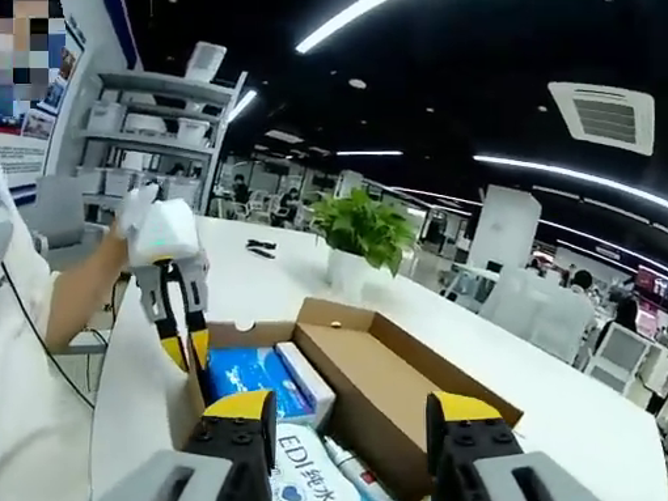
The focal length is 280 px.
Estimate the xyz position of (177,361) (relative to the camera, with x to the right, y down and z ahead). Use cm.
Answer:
(-17.6, 12.0, 25.4)

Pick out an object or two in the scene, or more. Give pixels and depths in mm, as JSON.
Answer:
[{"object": "blue pack", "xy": [257, 381], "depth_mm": 272}, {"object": "EDI pack", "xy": [313, 491], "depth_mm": 145}, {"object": "potted green plant", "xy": [366, 233], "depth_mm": 835}]

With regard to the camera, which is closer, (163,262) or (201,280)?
(163,262)

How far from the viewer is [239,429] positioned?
2.80 inches

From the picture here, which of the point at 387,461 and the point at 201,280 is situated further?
the point at 201,280

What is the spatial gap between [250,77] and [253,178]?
7.754 feet

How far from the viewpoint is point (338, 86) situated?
328.7 cm

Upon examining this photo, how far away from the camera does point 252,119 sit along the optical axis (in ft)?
15.995

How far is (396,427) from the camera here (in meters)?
0.210

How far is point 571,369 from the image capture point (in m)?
0.621

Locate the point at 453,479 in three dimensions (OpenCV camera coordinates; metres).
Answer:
(0.034, 0.066, 0.053)

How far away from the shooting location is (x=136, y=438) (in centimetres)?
18.1

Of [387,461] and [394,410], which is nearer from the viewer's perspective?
[387,461]

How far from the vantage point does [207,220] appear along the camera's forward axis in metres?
1.566

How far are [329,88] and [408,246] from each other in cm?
340.0

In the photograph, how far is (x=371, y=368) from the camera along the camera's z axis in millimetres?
326

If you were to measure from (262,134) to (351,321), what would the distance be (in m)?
5.559

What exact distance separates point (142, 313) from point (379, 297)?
0.735 meters
